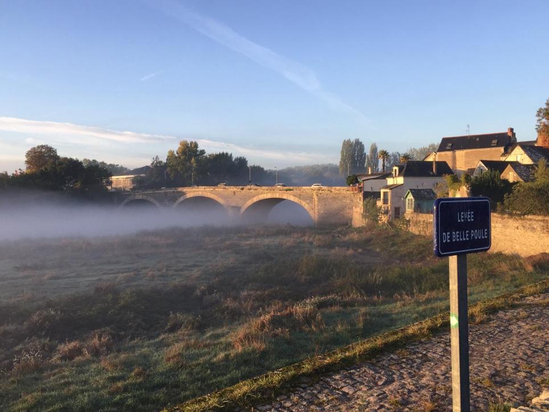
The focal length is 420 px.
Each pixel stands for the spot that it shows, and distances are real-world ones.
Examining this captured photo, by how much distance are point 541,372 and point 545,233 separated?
63.0 feet

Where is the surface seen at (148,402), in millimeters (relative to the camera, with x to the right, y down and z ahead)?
(-2367, 3702, 7629)

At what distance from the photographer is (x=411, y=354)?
8102 mm

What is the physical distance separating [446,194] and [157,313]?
1139 inches

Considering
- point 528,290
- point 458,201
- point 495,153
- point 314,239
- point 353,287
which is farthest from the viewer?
point 495,153

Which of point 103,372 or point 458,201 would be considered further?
point 103,372

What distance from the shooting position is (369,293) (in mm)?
19563

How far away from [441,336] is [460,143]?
229 ft

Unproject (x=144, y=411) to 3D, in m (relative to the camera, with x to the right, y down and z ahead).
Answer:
(-2.31, 3.66, 7.22)

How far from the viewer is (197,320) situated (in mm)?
14994

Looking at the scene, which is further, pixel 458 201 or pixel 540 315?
pixel 540 315

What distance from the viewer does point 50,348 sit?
12595 millimetres

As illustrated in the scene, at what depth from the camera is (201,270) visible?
25549 mm

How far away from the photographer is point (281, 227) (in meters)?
51.8

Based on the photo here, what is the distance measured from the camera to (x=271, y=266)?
25.9 meters

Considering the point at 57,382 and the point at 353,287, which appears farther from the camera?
the point at 353,287

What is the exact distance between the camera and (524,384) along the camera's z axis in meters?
6.67

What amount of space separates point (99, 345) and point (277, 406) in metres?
8.34

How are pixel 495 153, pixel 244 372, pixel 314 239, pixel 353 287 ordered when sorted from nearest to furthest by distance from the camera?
pixel 244 372 < pixel 353 287 < pixel 314 239 < pixel 495 153

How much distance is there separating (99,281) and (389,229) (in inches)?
1085

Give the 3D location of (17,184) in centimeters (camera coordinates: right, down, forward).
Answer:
(-3964, -325, 6259)

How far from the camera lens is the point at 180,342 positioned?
39.9 feet

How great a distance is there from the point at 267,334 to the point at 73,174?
2667 inches
